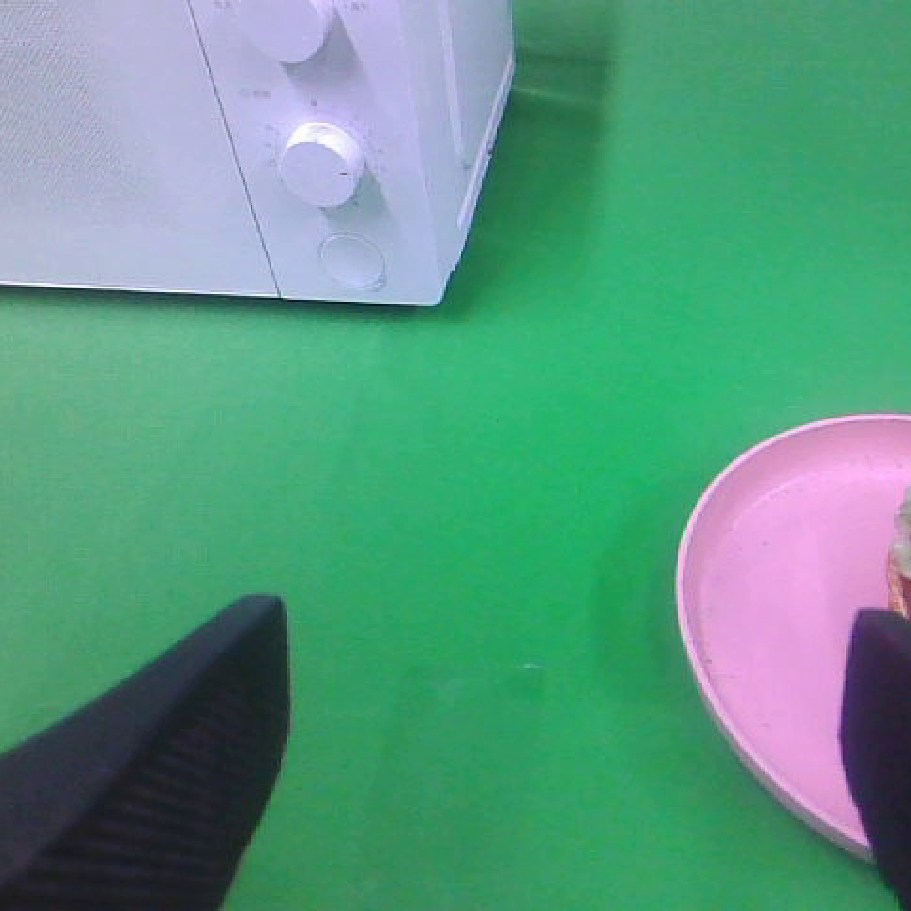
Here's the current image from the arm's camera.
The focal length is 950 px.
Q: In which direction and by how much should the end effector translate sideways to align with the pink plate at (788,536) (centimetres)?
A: Right 10.1 cm
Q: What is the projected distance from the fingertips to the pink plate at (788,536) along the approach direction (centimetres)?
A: Approx. 27.4 cm
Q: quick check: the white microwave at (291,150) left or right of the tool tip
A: Left
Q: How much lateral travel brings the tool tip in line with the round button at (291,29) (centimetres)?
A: Left 11.1 cm
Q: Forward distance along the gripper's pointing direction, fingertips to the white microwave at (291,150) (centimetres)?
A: Approx. 35.4 cm
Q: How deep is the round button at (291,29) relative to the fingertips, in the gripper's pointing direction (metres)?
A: Approx. 0.329 m
